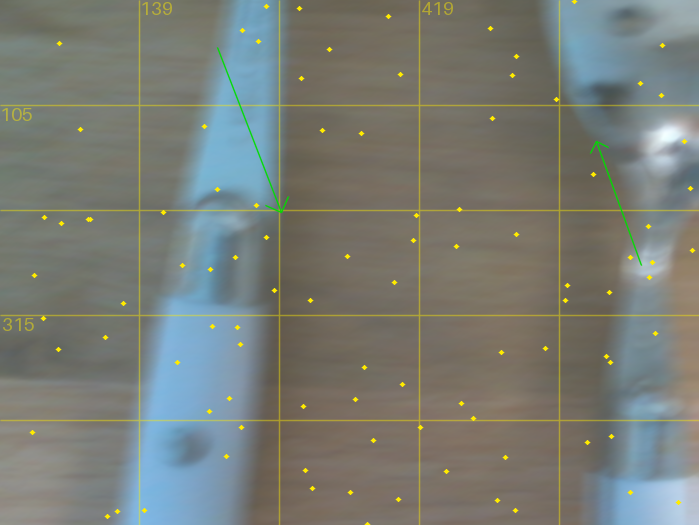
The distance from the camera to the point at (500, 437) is one hundred forty-four millimetres.
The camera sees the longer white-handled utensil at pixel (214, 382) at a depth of one hundred thirty millimetres.
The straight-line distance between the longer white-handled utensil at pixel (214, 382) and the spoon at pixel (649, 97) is sixty-six millimetres.
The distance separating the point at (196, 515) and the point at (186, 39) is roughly sixty-eight millimetres.
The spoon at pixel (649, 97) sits one hundred twenty-six millimetres from the camera.
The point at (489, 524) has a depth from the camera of one hundred forty-four millimetres.
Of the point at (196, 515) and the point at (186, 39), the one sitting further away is the point at (186, 39).
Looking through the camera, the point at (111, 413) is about one hundred forty-nine millimetres away.
